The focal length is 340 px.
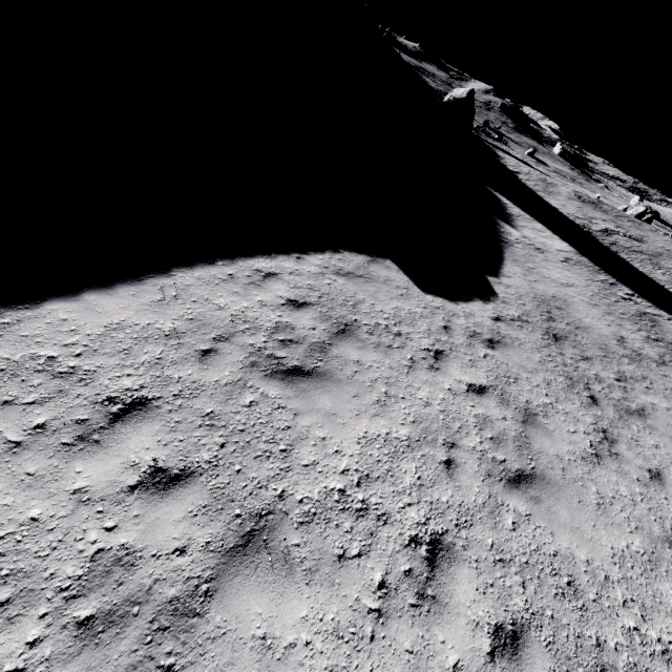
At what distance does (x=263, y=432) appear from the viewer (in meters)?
4.56

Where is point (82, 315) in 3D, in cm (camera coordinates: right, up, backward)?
(-380, 31, -504)

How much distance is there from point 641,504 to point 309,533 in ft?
20.8

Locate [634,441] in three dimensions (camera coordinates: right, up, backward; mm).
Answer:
(6817, -2408, -7668)

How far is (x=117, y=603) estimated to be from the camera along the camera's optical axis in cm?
288

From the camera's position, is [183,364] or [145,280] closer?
[183,364]

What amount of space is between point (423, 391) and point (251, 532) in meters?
3.88

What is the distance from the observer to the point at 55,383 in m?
4.12

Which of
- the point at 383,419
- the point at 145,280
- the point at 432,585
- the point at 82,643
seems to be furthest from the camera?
the point at 145,280

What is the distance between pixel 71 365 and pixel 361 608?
450cm

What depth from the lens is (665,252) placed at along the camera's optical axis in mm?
24797

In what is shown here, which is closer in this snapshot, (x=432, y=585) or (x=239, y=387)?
(x=432, y=585)

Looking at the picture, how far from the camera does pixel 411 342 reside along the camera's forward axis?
7414mm

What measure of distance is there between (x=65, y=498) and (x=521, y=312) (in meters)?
12.1

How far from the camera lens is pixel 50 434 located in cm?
369

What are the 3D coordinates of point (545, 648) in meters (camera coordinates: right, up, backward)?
(2.32, -3.46, -3.72)

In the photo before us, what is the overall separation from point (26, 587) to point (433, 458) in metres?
4.71

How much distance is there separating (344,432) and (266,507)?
159cm

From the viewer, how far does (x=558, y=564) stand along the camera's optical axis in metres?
4.57

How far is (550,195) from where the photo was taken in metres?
27.3

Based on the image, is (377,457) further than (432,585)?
Yes

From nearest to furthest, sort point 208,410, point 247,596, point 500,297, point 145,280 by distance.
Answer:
1. point 247,596
2. point 208,410
3. point 145,280
4. point 500,297

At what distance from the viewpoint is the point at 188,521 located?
3.51 meters
